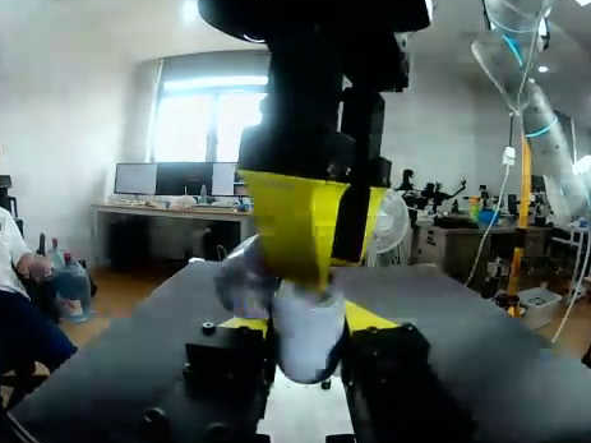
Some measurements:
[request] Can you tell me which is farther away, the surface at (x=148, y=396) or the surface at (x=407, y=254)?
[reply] The surface at (x=407, y=254).
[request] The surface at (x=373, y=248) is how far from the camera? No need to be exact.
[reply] Approx. 120 cm.
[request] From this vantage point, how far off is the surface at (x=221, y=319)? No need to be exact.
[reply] Approx. 40 cm.
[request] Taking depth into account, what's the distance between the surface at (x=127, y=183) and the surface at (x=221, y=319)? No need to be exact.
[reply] Approx. 274 cm.
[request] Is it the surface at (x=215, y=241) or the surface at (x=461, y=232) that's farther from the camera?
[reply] The surface at (x=215, y=241).
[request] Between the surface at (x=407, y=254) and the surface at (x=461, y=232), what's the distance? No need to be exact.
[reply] Approx. 66 cm.
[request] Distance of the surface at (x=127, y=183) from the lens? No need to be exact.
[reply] Approx. 248 cm.
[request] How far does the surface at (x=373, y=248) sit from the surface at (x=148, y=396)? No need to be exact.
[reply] Approx. 112 cm.
